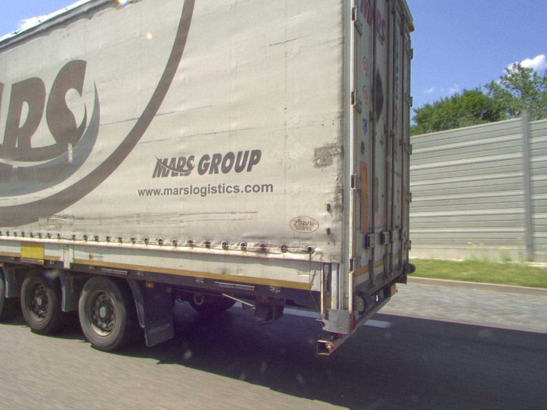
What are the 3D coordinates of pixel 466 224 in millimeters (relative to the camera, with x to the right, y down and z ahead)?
(5828, 573, 12158)

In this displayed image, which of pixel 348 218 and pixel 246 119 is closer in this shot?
pixel 348 218

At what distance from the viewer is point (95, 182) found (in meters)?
4.27

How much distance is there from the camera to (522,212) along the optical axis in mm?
11313

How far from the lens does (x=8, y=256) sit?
5.19m

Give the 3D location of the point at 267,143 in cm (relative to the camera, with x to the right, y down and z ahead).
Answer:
(-5, -49, 324)

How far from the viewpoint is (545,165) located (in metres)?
11.0

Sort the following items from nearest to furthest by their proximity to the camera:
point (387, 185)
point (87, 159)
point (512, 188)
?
point (387, 185) → point (87, 159) → point (512, 188)

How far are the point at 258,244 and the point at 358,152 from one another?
42.4 inches

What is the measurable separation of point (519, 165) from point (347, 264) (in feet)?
34.9

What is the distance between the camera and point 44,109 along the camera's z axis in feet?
15.7

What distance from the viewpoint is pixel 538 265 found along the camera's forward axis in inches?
428

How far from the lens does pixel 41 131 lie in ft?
15.7

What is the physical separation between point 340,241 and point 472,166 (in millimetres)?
10690

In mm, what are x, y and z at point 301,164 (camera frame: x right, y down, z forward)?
(218, -313, 3098)

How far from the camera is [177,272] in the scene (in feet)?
12.0

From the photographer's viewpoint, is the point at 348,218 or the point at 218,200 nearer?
the point at 348,218

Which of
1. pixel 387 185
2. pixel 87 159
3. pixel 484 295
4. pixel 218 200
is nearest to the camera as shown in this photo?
pixel 387 185

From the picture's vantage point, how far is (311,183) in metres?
3.01

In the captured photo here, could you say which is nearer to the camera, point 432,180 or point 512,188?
point 432,180

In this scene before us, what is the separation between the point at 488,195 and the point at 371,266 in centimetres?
1060

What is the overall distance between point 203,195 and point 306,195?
1008 mm

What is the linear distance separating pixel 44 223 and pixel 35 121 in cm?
130
